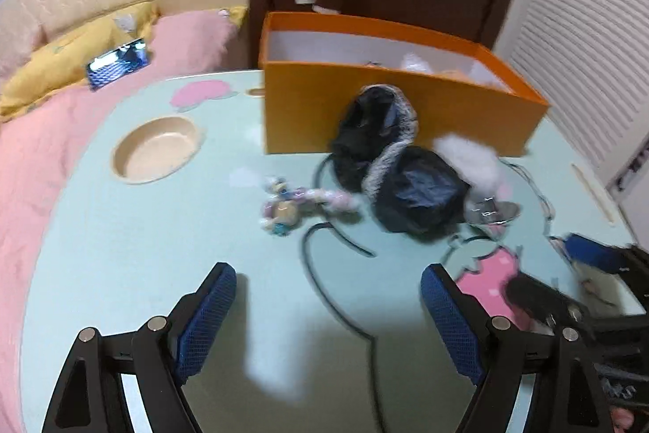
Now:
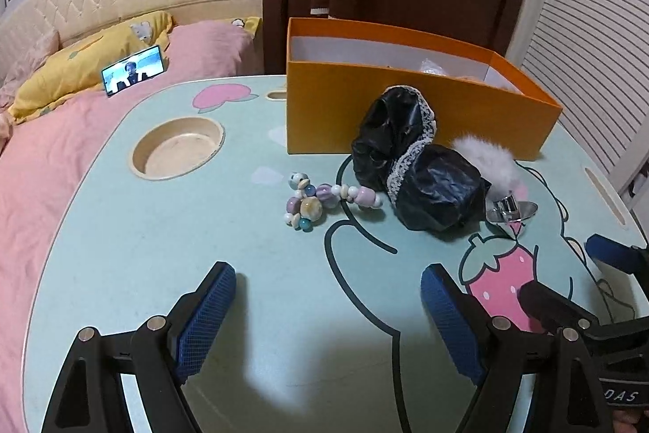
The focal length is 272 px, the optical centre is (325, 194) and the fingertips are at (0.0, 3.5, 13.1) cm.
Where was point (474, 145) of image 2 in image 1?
[456, 144]
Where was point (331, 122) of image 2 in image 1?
[308, 122]
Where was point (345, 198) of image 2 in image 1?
[321, 202]
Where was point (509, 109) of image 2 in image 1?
[493, 106]
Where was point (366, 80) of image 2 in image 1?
[343, 79]
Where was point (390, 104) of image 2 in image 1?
[366, 105]
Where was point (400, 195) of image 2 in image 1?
[377, 198]
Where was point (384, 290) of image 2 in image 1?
[361, 295]
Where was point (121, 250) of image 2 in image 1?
[105, 257]
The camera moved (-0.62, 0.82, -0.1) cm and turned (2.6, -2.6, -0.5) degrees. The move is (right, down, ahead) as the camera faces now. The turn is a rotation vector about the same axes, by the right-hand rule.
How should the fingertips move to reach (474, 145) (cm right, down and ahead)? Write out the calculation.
Same point in image 1: (456, 144)
Lens distortion: too large to triangulate
Depth by eye ≈ 16.4 cm
Right of the camera ≈ 10.2 cm
Down from the camera ≈ -3.3 cm
From the fingertips = (right, down, depth) - fingertips = (10.2, -3.3, 16.4) - (0.0, 3.5, 13.1) = (10.2, -6.8, 3.3) cm
Is that point where the fingertips would close? no
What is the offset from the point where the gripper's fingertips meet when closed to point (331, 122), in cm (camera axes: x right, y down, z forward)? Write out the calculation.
Same point in image 1: (308, 122)
Lens distortion: small
Without the rotation = (308, 122) rotated by (-2.6, 2.6, 0.5) degrees = (321, 135)
Disparity in y = 135 - 122 = 13 px
Pixels from centre = 135 - 194 = -59 px
Depth = (focal length · move down - pixels from centre · move ahead) / disparity = (272 · 0.82 - (-59) · (-0.1)) / 13 = (223.04 - 5.9) / 13 = 217.14 / 13 = 16.7 cm
Right of the camera = (x - centre x) · depth / focal length = (331 - 325) · 16.7 / 272 = 0.4 cm
Down from the camera = (y - centre y) · depth / focal length = (122 - 194) · 16.7 / 272 = -4.4 cm
From the fingertips = (right, down, depth) - fingertips = (0.4, -4.4, 16.7) - (0.0, 3.5, 13.1) = (0.4, -7.9, 3.6) cm
Is that point where the fingertips would close? no
